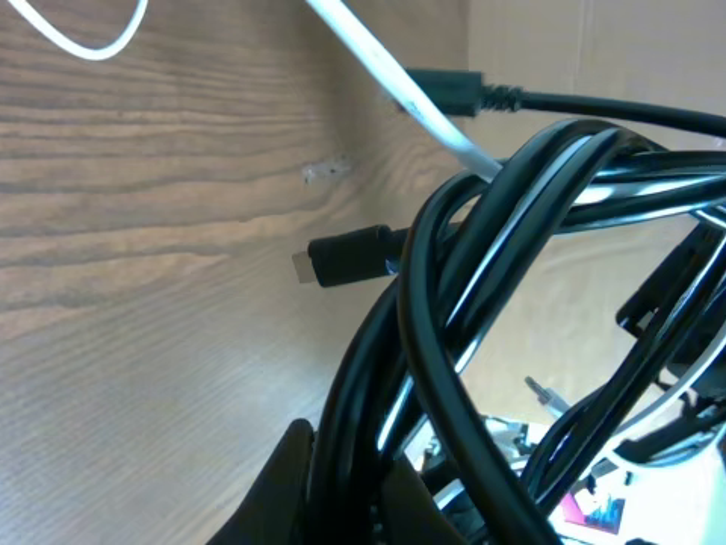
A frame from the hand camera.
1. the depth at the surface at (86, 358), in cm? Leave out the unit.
22.6
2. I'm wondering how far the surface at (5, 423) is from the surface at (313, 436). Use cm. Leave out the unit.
17.7
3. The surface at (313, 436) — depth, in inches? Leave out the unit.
3.5
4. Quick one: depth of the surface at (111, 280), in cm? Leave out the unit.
23.4
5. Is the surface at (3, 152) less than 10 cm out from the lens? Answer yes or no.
No.
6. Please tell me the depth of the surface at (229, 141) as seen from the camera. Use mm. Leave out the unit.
305
